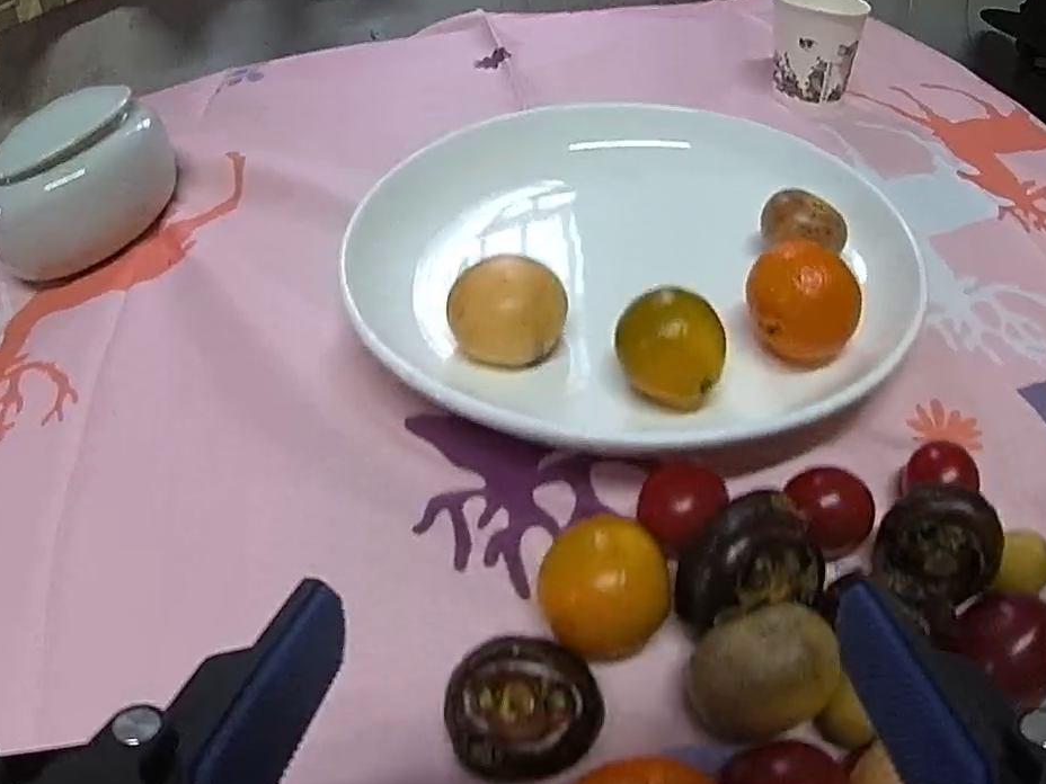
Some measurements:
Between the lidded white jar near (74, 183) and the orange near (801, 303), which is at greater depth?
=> the lidded white jar
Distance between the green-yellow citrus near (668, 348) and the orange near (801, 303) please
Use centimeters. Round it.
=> 6 cm
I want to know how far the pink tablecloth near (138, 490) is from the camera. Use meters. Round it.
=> 0.23 m
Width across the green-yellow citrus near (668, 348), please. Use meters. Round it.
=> 0.04 m
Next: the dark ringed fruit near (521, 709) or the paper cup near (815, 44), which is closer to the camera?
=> the dark ringed fruit
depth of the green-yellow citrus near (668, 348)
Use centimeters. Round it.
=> 23 cm
